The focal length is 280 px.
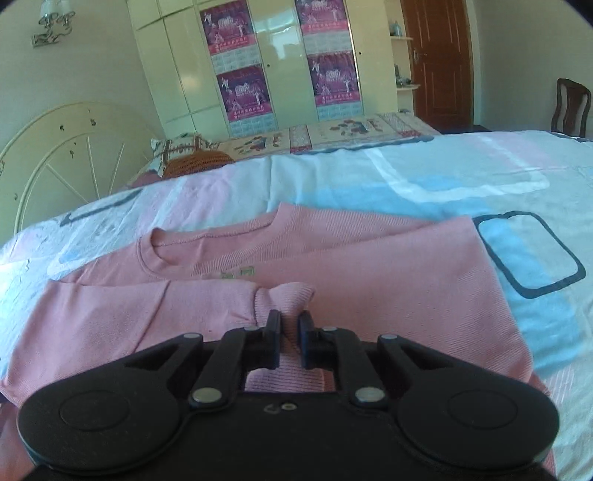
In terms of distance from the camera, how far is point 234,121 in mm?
2157

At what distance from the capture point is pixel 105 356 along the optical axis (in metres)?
0.190

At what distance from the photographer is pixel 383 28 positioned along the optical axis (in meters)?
1.644

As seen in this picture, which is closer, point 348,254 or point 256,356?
point 256,356

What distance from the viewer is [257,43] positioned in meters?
1.733

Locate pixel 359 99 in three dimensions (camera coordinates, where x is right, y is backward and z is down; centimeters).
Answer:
(59.1, -207.0, -132.1)

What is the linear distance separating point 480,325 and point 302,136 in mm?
1562

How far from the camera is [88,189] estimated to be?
117.5 centimetres

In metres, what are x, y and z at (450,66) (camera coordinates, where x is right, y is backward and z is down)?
(1.752, -2.129, -2.046)

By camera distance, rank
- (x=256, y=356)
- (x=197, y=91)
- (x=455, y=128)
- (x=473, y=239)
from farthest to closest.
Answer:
(x=455, y=128) > (x=197, y=91) > (x=473, y=239) > (x=256, y=356)

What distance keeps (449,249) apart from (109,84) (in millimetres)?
2144

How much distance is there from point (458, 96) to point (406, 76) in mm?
758

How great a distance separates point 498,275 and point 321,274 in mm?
151

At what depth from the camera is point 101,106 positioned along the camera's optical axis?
1.255 meters

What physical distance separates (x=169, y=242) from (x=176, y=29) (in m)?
2.358

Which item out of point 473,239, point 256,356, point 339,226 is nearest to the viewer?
point 256,356

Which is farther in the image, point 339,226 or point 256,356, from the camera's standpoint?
point 339,226

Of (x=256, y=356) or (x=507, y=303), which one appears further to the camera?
(x=507, y=303)

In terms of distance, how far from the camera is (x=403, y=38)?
1858 mm

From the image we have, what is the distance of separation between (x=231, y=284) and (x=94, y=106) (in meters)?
1.757

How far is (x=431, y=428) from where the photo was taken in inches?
1.65

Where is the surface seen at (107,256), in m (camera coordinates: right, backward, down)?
(-0.247, -0.313, 0.005)

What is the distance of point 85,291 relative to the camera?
0.266 metres
